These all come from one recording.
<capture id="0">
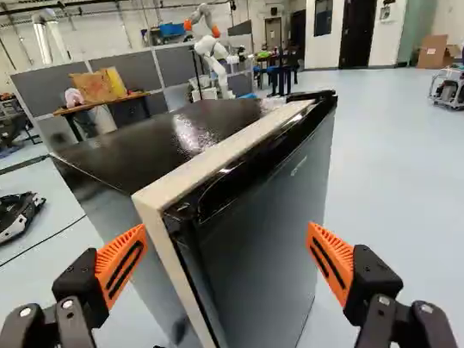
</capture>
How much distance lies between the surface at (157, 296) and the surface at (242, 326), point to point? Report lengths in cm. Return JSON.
{"value_cm": 19.7}
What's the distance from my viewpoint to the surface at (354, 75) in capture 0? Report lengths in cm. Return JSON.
{"value_cm": 580.7}
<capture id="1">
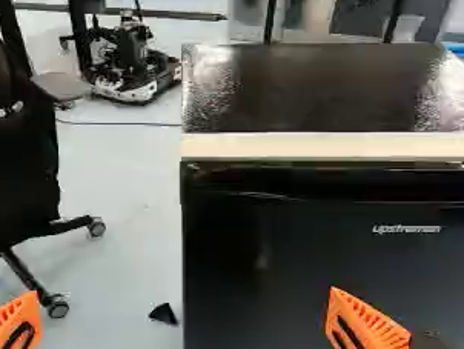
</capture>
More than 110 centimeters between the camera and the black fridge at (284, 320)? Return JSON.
{"value": false}
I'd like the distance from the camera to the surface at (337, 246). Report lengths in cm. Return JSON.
{"value_cm": 39.7}
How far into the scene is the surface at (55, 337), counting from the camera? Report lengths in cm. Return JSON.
{"value_cm": 99.8}
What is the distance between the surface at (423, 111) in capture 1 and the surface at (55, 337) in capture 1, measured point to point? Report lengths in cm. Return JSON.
{"value_cm": 107.4}
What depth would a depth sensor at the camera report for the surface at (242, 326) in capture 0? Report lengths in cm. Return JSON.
{"value_cm": 27.6}
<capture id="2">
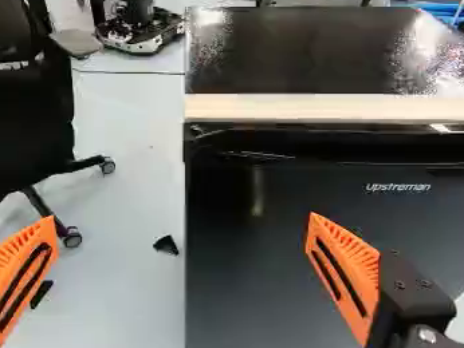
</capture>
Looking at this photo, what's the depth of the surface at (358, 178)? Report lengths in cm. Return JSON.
{"value_cm": 35.8}
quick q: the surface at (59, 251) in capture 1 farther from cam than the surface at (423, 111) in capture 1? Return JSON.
{"value": true}
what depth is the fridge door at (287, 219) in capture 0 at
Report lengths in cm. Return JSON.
{"value_cm": 33.9}
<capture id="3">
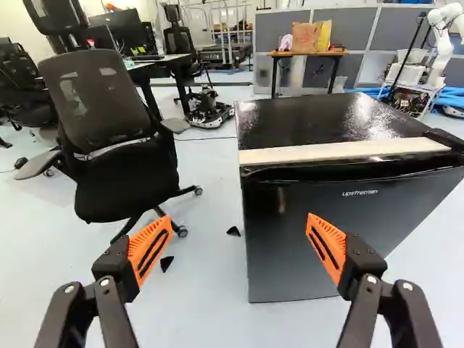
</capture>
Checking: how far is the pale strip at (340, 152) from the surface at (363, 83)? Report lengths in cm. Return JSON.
{"value_cm": 334.3}
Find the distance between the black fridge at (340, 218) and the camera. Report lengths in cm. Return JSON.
{"value_cm": 38.6}
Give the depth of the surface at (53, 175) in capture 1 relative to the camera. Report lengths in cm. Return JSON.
{"value_cm": 83.9}
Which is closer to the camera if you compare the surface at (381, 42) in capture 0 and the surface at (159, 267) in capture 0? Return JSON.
{"value": "surface at (159, 267) in capture 0"}
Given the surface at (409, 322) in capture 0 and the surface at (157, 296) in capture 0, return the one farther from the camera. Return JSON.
{"value": "surface at (157, 296) in capture 0"}
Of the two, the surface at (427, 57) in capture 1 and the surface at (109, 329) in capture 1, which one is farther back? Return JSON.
{"value": "surface at (109, 329) in capture 1"}
